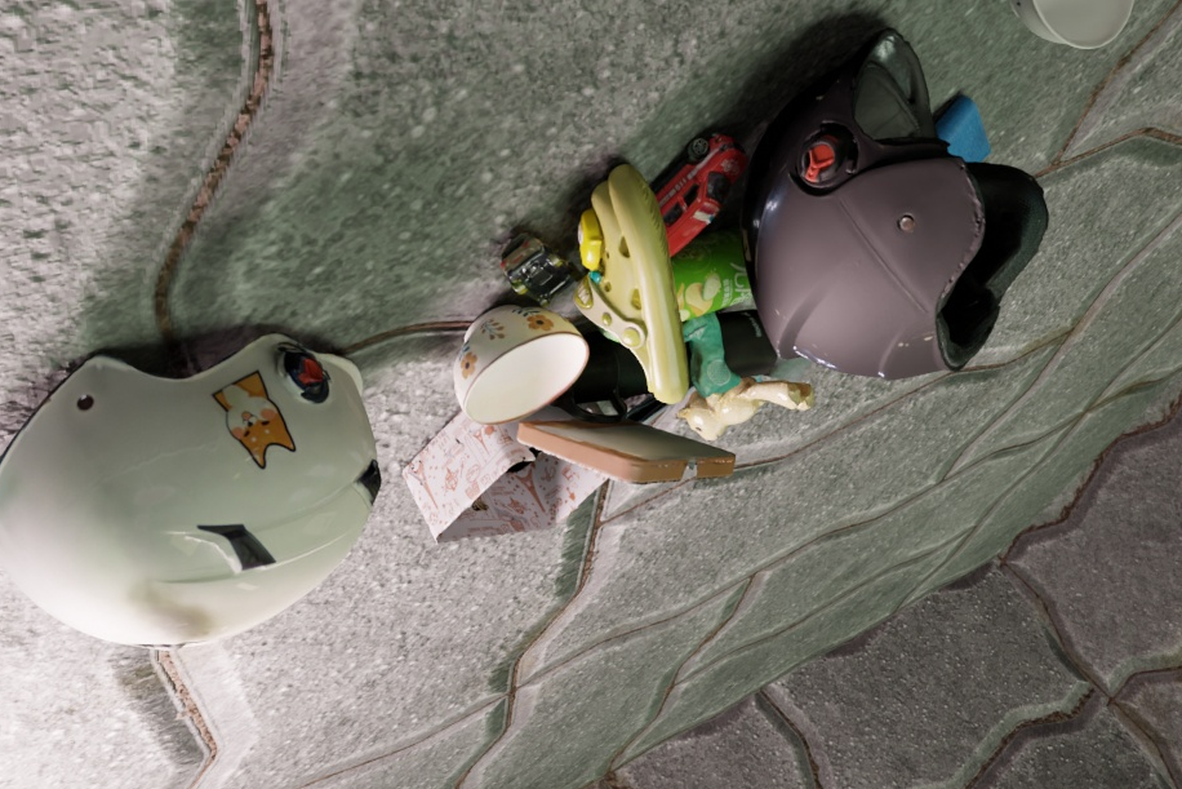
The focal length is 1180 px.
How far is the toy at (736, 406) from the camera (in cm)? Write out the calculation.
Opposite edges: (686, 423), (807, 382)
Physical span parallel to the image plane ~ 13.9 cm
Apparent span = sqrt((807 - 686)**2 + (423 - 382)**2) = 128 px
Depth = focal length * physical span / apparent span = 1180 * 13.9 / 128 = 128.1 cm
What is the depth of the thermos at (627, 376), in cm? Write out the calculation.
Opposite edges: (570, 386), (777, 366)
Physical span parallel to the image plane ~ 19.5 cm
Apparent span = sqrt((777 - 570)**2 + (386 - 366)**2) = 208 px
Depth = focal length * physical span / apparent span = 1180 * 19.5 / 208 = 110.6 cm
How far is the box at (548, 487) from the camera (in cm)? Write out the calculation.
Opposite edges: (411, 494), (733, 456)
Physical span parallel to the image plane ~ 29.7 cm
Apparent span = sqrt((733 - 411)**2 + (494 - 456)**2) = 324 px
Depth = focal length * physical span / apparent span = 1180 * 29.7 / 324 = 108.2 cm
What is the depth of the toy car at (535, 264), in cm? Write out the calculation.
Opposite edges: (509, 241), (569, 286)
Physical span parallel to the image plane ~ 5.9 cm
Apparent span = sqrt((569 - 509)**2 + (286 - 241)**2) = 75 px
Depth = focal length * physical span / apparent span = 1180 * 5.9 / 75 = 92.8 cm
